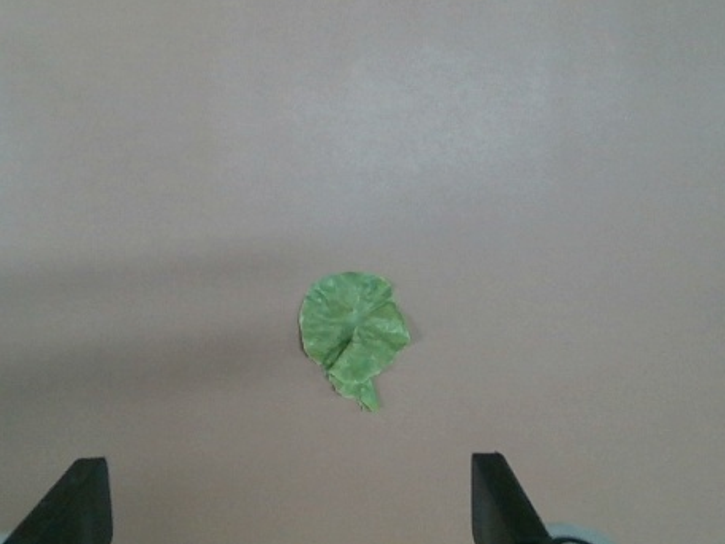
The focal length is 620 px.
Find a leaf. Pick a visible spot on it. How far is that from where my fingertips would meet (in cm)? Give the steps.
Where the fingertips would meet: at (292, 463), depth ≈ 16.4 cm
Leaf: at (355, 333), depth ≈ 62.0 cm
Forward = object depth − fingertip depth = 62.0 − 16.4 = 45.6 cm
Right of the fingertips ≈ 3.3 cm
Down from the fingertips ≈ 3.4 cm
Straight-line distance = √(forward² + right² + down²) = √(45.6² + 3.3² + 3.4²) = 45.8 cm
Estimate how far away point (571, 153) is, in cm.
61.3
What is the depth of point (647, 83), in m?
0.608
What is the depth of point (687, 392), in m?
0.640
